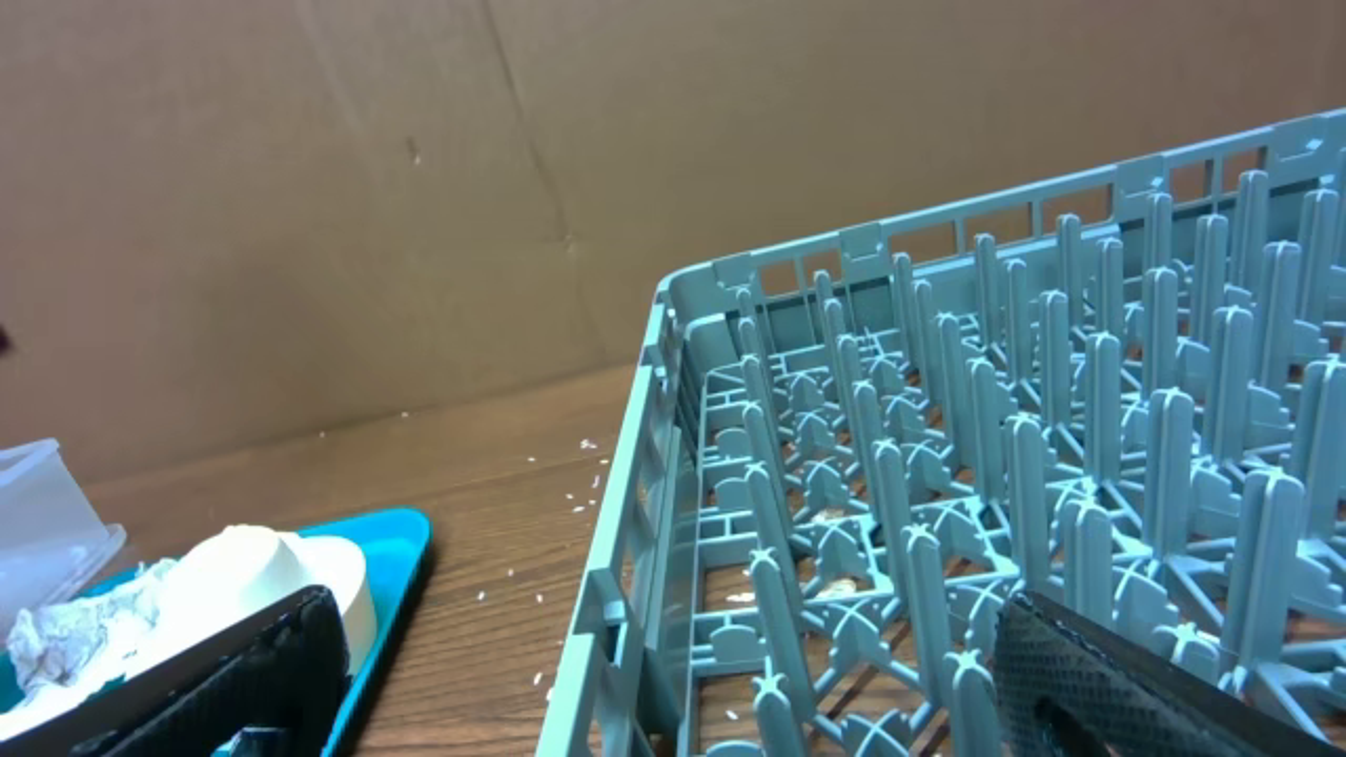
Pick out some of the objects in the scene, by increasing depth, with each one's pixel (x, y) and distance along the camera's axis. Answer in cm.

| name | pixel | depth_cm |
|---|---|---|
| light blue dish rack | [1115, 394] | 30.9 |
| white cup | [238, 573] | 32.7 |
| white crumpled tissue | [62, 655] | 43.3 |
| blue plastic tray | [394, 545] | 46.6 |
| clear plastic container | [53, 541] | 56.3 |

